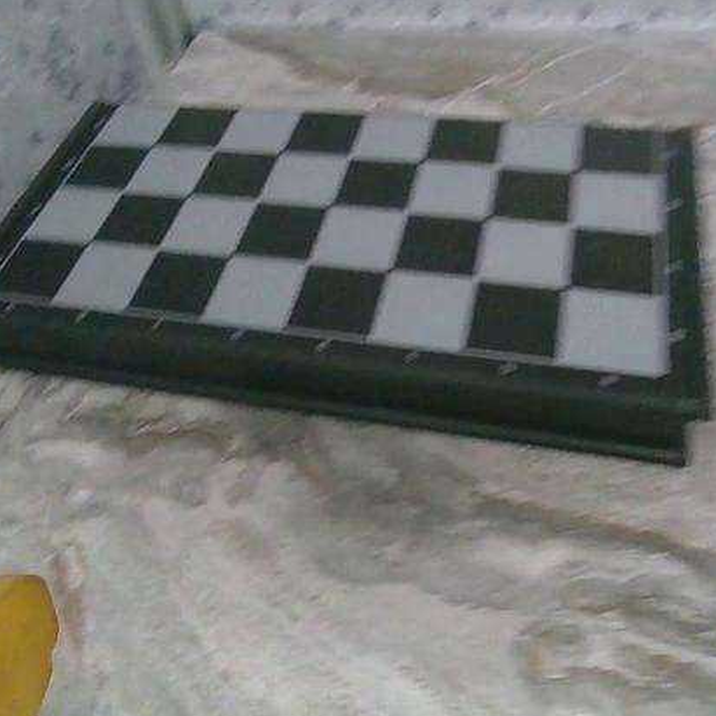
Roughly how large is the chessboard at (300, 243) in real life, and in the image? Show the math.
Real size ≈ 35.1 cm
Edge pixels: (18, 203), (701, 300)
Size in pixels = √((701 - 18)² + (300 - 203)²) = 690 px
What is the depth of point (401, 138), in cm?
37.4
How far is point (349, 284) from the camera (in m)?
0.314
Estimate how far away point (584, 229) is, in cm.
31.9
